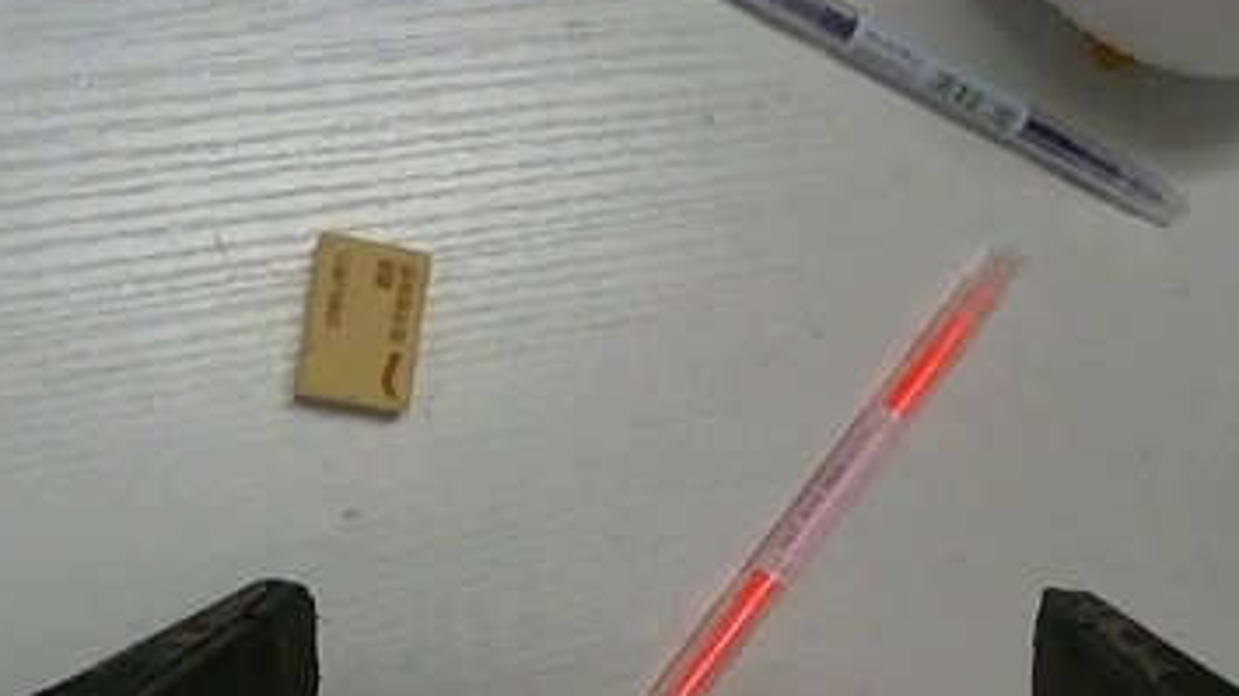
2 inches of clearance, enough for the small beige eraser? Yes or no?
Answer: yes
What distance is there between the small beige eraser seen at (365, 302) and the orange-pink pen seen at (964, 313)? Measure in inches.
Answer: around 5.6 inches
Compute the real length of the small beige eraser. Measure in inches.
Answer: around 1.2 inches
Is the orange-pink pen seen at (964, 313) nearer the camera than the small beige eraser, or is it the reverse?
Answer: the small beige eraser
